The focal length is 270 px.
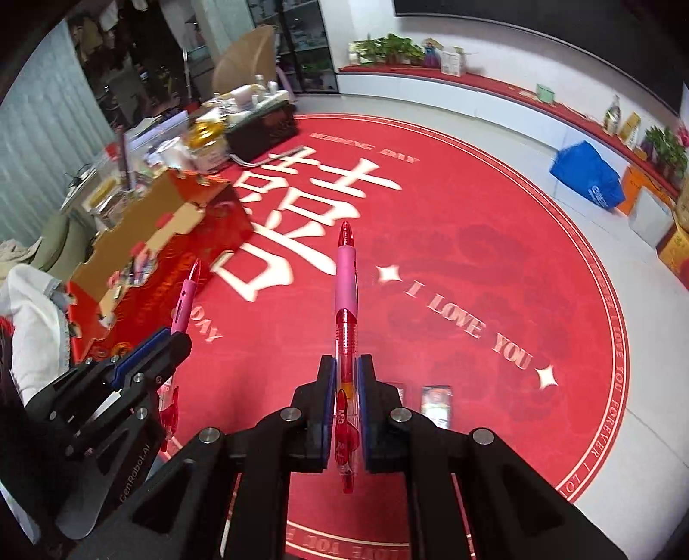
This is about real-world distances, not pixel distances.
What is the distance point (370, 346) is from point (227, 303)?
0.17 meters

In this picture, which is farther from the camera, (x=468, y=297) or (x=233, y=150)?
(x=233, y=150)

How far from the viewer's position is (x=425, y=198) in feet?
1.09

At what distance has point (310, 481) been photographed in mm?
181

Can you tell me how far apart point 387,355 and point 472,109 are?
1.66 m

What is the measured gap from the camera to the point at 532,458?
0.507 feet

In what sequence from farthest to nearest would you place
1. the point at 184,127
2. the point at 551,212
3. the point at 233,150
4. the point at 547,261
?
the point at 184,127 > the point at 233,150 > the point at 551,212 > the point at 547,261

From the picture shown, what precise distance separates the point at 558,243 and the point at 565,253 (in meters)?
0.02

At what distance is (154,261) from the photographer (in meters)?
0.23

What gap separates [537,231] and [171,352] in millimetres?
404

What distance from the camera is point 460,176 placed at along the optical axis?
0.35 m

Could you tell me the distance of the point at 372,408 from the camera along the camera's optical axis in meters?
0.08

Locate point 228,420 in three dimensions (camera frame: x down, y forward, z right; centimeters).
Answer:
(12.2, 21.7, -11.5)

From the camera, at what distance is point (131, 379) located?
0.345 ft

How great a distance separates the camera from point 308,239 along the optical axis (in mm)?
321

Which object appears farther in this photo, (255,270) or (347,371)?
(255,270)

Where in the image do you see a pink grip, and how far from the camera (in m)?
(345, 302), 0.128 m

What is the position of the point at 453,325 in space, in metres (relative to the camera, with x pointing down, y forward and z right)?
(0.029, 0.235, 0.100)
